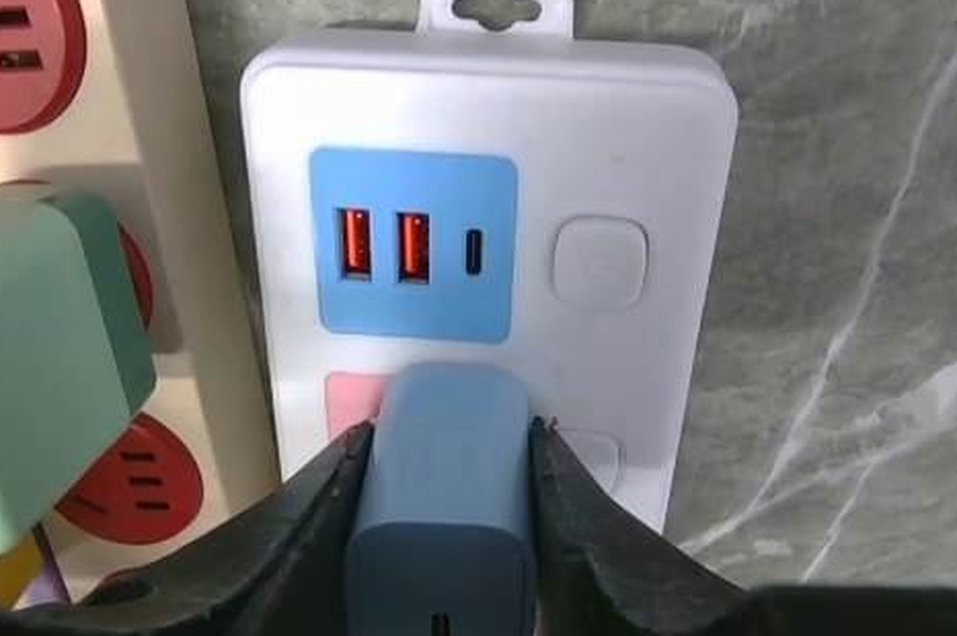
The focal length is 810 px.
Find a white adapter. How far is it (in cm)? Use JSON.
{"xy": [477, 195], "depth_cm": 13.1}
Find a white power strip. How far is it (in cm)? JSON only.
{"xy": [126, 138], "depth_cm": 13.3}
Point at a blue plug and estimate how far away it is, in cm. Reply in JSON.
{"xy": [442, 548], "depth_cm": 11.6}
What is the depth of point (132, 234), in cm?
14.1
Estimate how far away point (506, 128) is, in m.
0.126
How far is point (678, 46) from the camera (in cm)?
14.4
